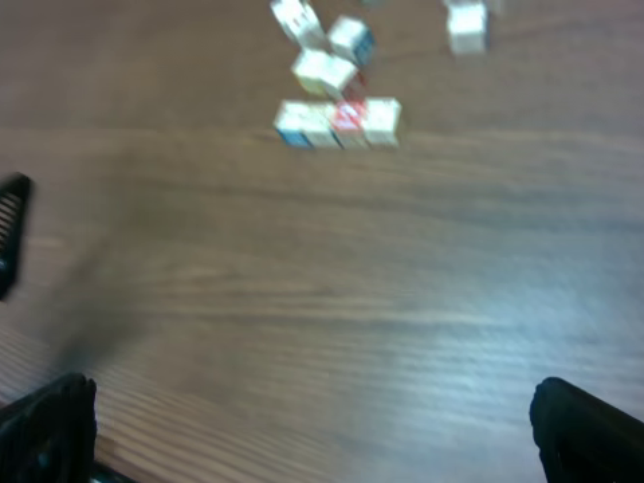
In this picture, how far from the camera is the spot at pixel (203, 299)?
Roughly 43.5 cm from the viewpoint.
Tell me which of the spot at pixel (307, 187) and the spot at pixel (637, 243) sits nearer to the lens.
The spot at pixel (637, 243), it seems.
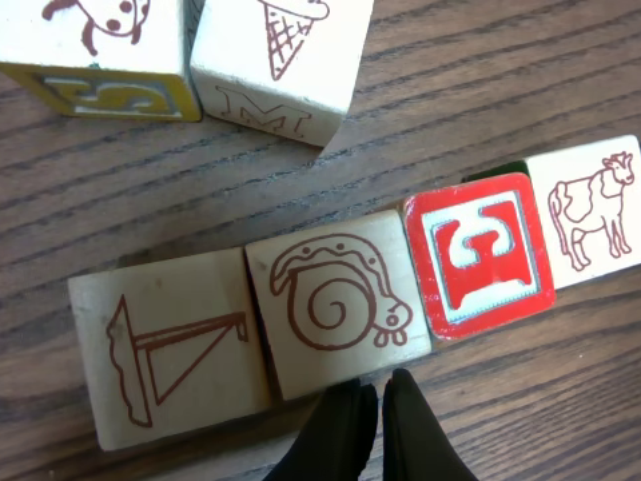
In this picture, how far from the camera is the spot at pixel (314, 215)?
Roughly 11.2 cm from the viewpoint.
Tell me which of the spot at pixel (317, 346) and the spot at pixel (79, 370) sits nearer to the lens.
The spot at pixel (317, 346), it seems.
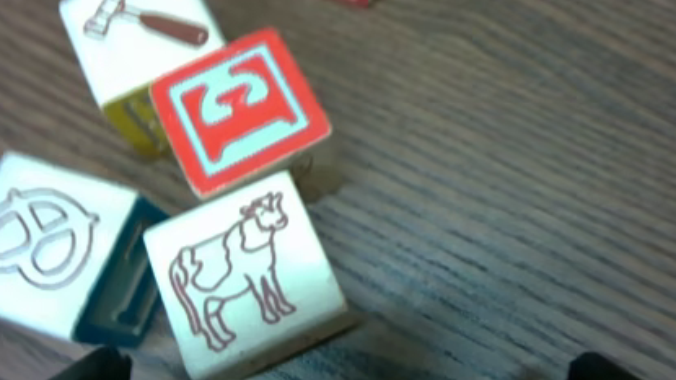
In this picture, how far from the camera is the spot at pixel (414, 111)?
Roughly 13.8 cm from the viewpoint.
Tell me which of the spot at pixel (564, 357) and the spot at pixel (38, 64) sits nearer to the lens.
The spot at pixel (564, 357), it seems.
